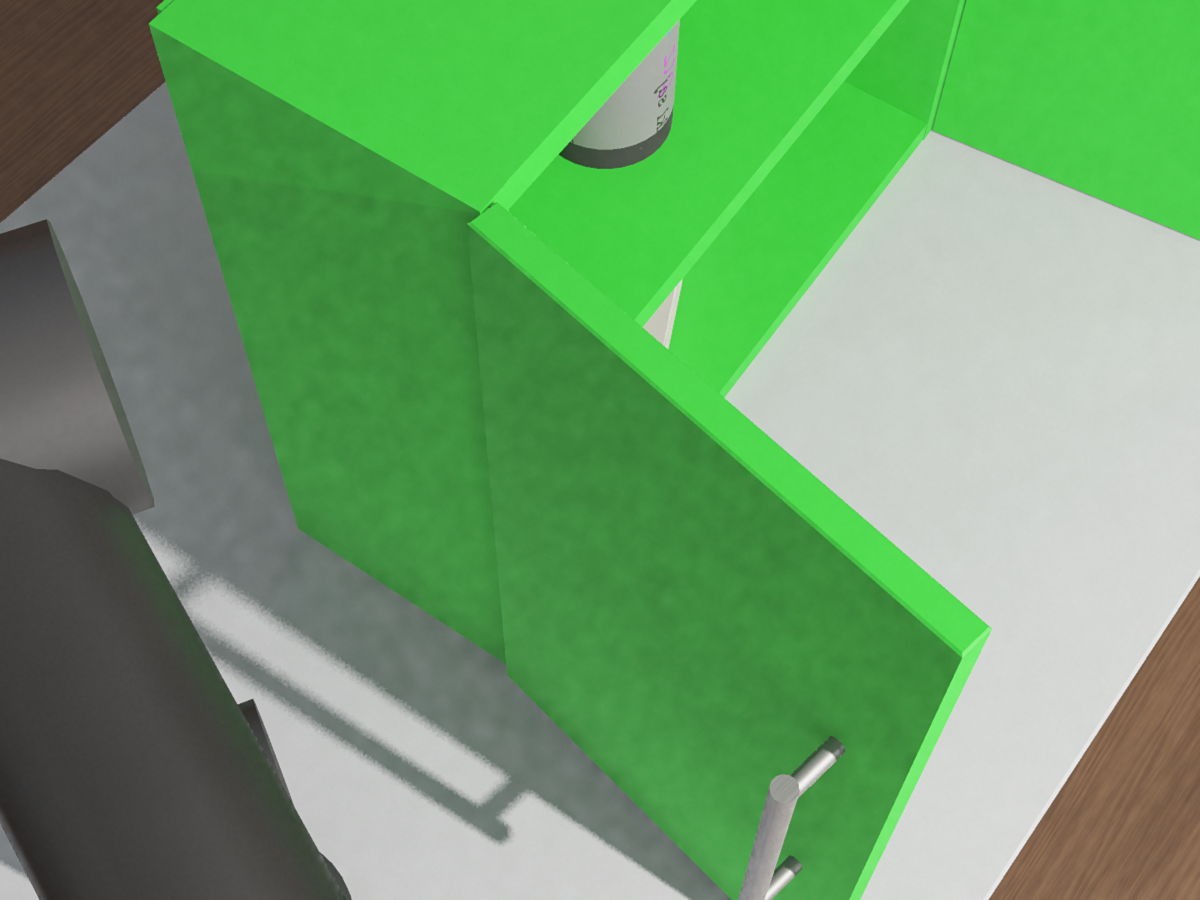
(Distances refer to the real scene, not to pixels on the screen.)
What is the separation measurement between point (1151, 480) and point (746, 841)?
367mm

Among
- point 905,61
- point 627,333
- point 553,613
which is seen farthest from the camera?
point 905,61

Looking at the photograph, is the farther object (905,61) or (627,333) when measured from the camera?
(905,61)

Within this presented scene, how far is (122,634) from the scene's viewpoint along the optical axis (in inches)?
14.86

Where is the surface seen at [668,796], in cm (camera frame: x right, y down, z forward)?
(3.4, 17.0, 86.9)

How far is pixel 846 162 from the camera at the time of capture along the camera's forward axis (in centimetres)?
112.3

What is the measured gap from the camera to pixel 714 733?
75.5cm

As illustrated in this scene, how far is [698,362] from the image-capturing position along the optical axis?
41.19 inches

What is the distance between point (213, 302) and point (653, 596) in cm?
48.1

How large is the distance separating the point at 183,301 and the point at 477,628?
0.30m

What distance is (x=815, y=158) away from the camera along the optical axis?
1.12 metres

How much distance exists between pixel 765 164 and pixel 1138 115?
30.3cm

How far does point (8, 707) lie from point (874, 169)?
0.84 metres

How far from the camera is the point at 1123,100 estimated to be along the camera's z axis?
1.05 meters

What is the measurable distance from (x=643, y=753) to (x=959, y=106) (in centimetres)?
49.9

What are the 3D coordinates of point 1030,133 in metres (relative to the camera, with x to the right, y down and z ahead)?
(0.270, -0.199, 1.112)

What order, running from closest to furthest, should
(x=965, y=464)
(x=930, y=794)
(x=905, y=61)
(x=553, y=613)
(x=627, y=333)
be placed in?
(x=627, y=333), (x=553, y=613), (x=930, y=794), (x=965, y=464), (x=905, y=61)

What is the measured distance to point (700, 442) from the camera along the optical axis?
58.0cm

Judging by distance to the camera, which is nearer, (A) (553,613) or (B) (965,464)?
(A) (553,613)

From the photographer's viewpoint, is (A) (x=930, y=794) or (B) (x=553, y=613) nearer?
(B) (x=553, y=613)

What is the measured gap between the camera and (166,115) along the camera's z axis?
115.8cm

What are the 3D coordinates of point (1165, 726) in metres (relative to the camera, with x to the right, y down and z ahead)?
(0.588, 0.288, 1.844)

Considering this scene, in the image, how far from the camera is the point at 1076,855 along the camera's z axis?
69.86 inches
